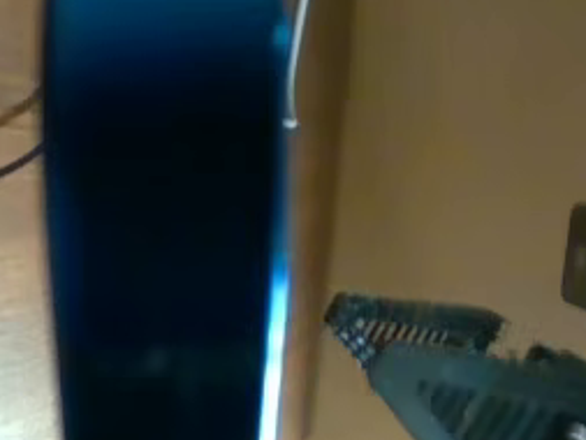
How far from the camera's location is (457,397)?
254 mm

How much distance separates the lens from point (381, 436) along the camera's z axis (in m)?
0.918

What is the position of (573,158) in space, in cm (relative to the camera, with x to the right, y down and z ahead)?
(27.4, -6.1, 80.1)

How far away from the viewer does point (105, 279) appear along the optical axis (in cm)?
5.4

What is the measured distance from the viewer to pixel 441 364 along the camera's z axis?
0.254m

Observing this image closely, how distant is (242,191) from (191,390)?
0.017 m

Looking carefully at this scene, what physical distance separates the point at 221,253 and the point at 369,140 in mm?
833

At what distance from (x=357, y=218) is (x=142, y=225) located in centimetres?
84.1

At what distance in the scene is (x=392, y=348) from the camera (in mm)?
254

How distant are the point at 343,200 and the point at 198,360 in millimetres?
839

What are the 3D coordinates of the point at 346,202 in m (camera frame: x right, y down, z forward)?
(0.058, -0.020, 0.894)

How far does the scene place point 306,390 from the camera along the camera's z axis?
2.985 feet

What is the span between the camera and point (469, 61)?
32.87 inches

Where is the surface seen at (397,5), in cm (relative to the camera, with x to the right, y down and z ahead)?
(11.1, -23.7, 86.0)

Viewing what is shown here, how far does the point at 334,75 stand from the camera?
84.7cm

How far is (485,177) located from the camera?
2.735 feet
